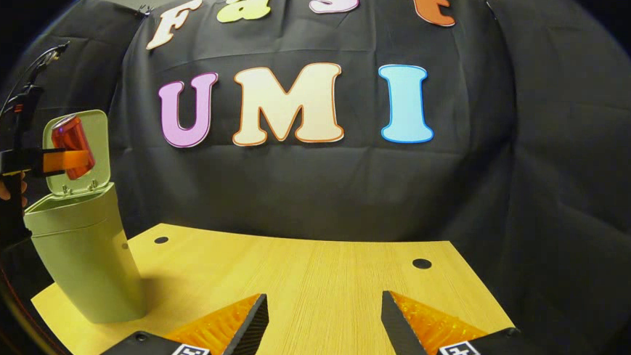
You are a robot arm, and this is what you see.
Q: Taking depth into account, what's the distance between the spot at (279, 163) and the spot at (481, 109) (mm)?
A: 660
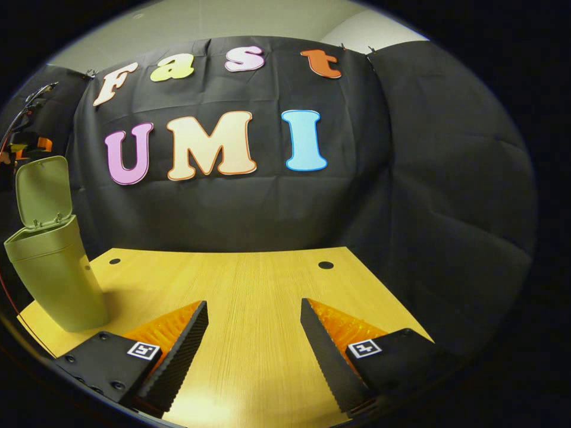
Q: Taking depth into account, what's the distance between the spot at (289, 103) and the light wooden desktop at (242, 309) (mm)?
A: 786
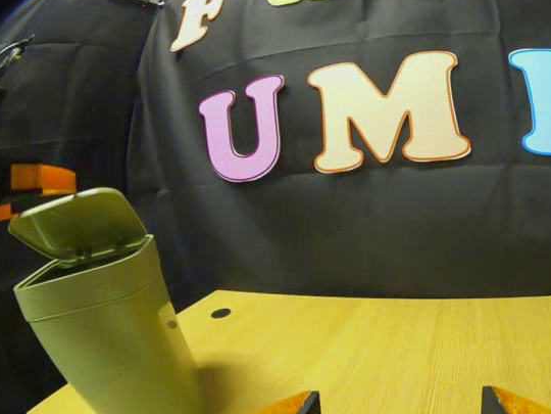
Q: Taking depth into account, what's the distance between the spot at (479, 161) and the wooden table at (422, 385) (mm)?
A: 479
